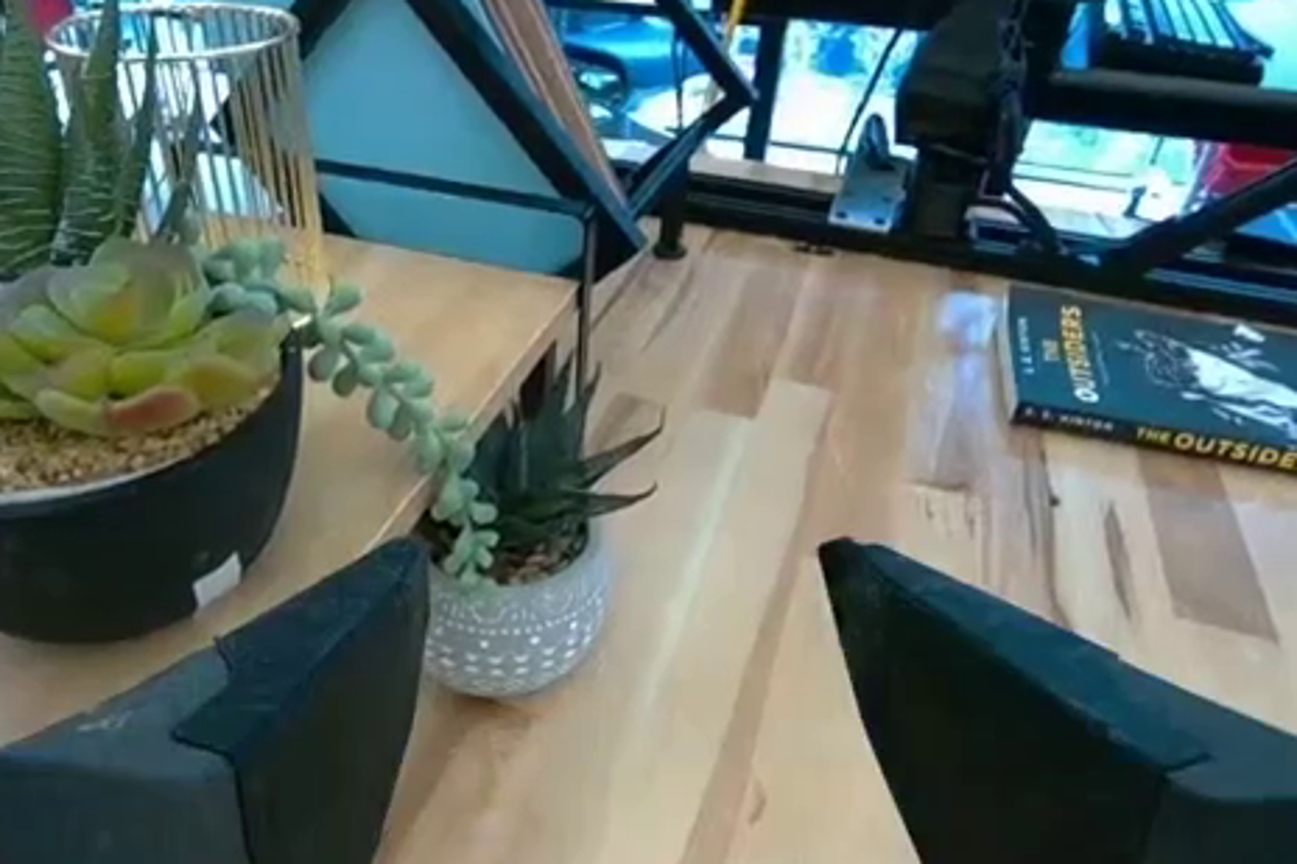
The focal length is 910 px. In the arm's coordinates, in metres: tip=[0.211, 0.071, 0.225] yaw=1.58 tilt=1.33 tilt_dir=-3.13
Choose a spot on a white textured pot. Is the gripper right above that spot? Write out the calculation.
White textured pot: pixel (512, 636)
Spot straight below the gripper: below the image
Offset right in the image ≈ -0.031 m
Offset up in the image ≈ 0.175 m
Image right, in the arm's axes = (cos(yaw), sin(yaw)) = (cos(1.58), sin(1.58)) = (-0.009, 1.000)
Image up, in the arm's axes = (-sin(yaw), cos(yaw)) = (-1.000, -0.009)
Move = offset right × image right + offset up × image up = -0.031 × (-0.009, 1.000) + 0.175 × (-1.000, -0.009) = (-0.175, -0.033) m
Target = tip + move = (0.211, 0.071) + (-0.175, -0.033) = (0.036, 0.038) m
Length of the move = √((-0.175)² + (-0.033)²) = 0.178 m
Lined up (within 0.02 m)? 0.178 ≥ 0.02, so no
